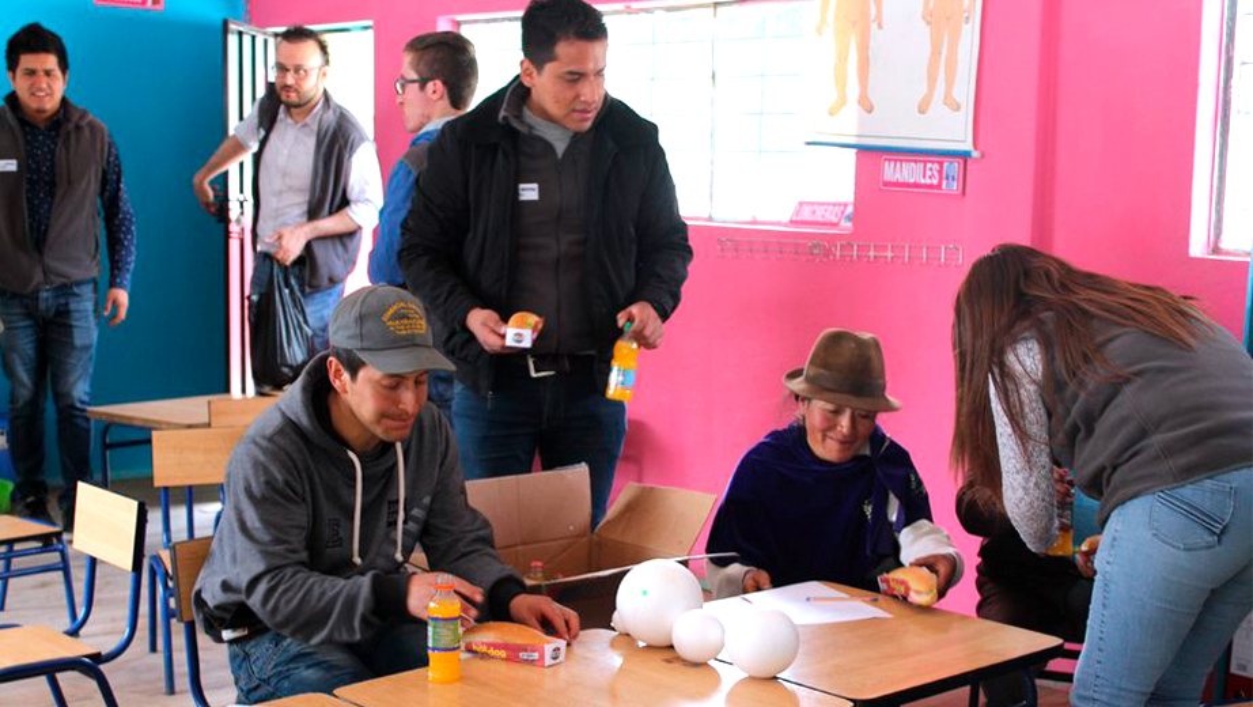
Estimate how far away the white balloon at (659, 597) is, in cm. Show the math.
Edge pixels: (684, 565), (627, 634)
Real span ≈ 15.5 cm
Span in the image = √((684 - 627)² + (634 - 565)²) = 89 px
Focal length ≈ 1440 px
Depth = focal length × real span / span in the image = 1440 × 15.5 / 89 = 250.8 cm
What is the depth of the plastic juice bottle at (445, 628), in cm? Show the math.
Edge pixels: (445, 575), (445, 683)
Real span ≈ 17.1 cm
Span in the image = 683 - 575 = 108 px
Depth = focal length × real span / span in the image = 1440 × 17.1 / 108 = 228.0 cm
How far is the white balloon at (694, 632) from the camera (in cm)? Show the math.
Edge pixels: (697, 608), (697, 664)
Real span ≈ 9.3 cm
Span in the image = 664 - 608 = 56 px
Depth = focal length × real span / span in the image = 1440 × 9.3 / 56 = 239.1 cm
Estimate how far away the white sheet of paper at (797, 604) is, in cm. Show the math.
Edge pixels: (705, 605), (889, 617)
Real span ≈ 36.0 cm
Span in the image = √((889 - 705)² + (617 - 605)²) = 184 px
Depth = focal length × real span / span in the image = 1440 × 36.0 / 184 = 281.7 cm
